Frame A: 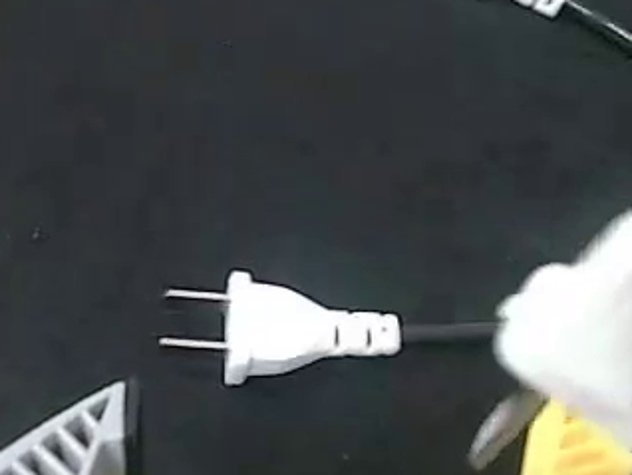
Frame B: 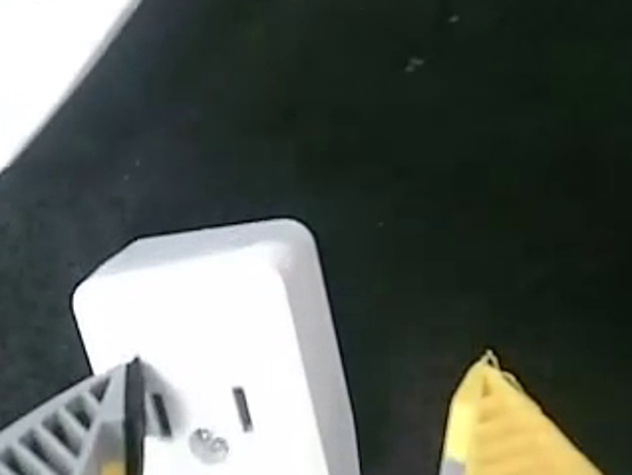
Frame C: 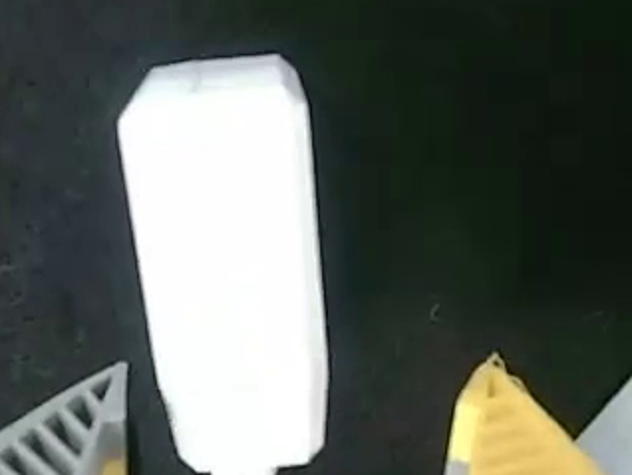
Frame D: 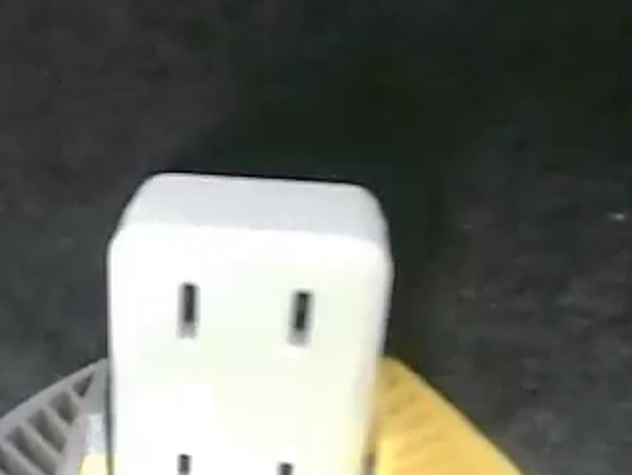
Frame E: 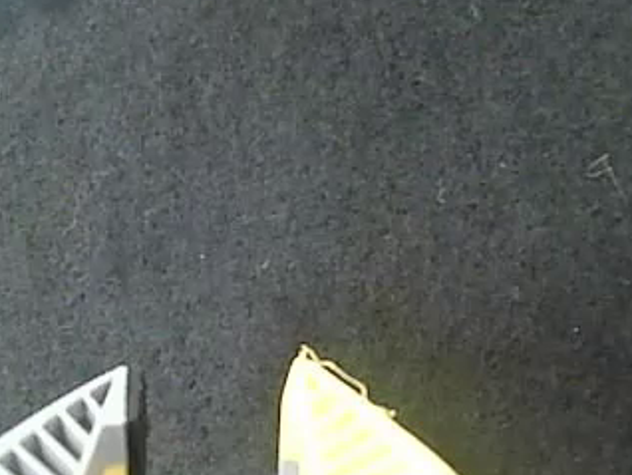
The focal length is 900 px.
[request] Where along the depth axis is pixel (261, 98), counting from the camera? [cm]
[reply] Approximately 16.4 cm.
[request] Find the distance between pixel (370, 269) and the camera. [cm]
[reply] Approximately 15.4 cm.
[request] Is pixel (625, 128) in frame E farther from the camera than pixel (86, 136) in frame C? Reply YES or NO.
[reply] YES.
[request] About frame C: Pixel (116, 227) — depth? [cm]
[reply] Approximately 13.3 cm.
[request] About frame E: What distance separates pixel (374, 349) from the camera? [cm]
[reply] Approximately 15.1 cm.
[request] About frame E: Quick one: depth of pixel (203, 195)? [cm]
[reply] Approximately 16.3 cm.
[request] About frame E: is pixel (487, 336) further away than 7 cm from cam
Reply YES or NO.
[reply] YES.
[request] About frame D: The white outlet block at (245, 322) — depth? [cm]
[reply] Approximately 10.2 cm.
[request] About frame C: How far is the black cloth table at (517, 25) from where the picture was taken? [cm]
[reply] Approximately 12.9 cm.
